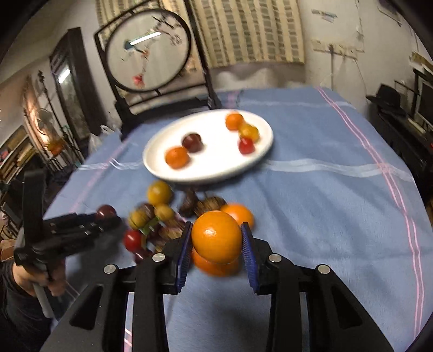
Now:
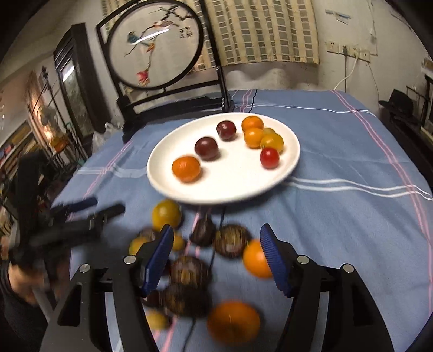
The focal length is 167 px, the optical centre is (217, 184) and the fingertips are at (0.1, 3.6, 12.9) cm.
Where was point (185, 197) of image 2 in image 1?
[175, 178]
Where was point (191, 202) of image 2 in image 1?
[180, 181]
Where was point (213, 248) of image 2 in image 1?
[196, 214]
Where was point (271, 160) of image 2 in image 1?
[247, 148]
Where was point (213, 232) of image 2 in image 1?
[196, 201]
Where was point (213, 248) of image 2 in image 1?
[196, 215]
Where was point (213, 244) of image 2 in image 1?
[196, 210]
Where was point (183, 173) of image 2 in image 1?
[174, 162]
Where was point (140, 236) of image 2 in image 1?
[139, 211]
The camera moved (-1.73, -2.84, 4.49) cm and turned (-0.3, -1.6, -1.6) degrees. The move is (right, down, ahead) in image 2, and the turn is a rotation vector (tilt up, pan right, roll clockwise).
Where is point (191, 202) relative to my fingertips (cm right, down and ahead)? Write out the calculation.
Same point in image 1: (180, 181)
Lens distortion: small
Corrected for the turn = (180, 181) rotated by (0.3, 1.6, 1.6) degrees = (185, 179)
Disparity in y = 179 − 202 = -23 px
Pixels from centre = 179 − 184 = -5 px
Depth = (focal length × move down − pixels from centre × move ahead) / disparity = (167 × (-2.84) − (-5) × 4.49) / (-23) = (-474.28 − (-22.45)) / (-23) = -451.83 / (-23) = 19.6 cm
Right of the camera = (x − centre x) × depth / focal length = (191 − 217) × 19.6 / 167 = -3.1 cm
Down from the camera = (y − centre y) × depth / focal length = (202 − 184) × 19.6 / 167 = 2.1 cm
From the fingertips = (right, down, depth) − fingertips = (-3.1, 2.1, 19.6) − (0.1, 3.6, 12.9) = (-3.2, -1.5, 6.7) cm
Would closing now pinch that exact spot? no
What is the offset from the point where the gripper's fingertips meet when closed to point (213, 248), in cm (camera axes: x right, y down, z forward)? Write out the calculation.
Same point in image 1: (196, 214)
Lens distortion: small
Corrected for the turn = (196, 214) rotated by (0.3, 1.6, 1.6) degrees = (200, 212)
Disparity in y = 212 − 248 = -36 px
Pixels from centre = 212 − 184 = 28 px
Depth = (focal length × move down − pixels from centre × move ahead) / disparity = (167 × (-2.84) − 28 × 4.49) / (-36) = (-474.28 − 125.72) / (-36) = -600 / (-36) = 16.7 cm
Right of the camera ≈ -0.4 cm
Down from the camera ≈ 6.7 cm
From the fingertips = (right, down, depth) − fingertips = (-0.4, 6.7, 16.7) − (0.1, 3.6, 12.9) = (-0.5, 3.1, 3.8) cm
Would closing now pinch that exact spot? no
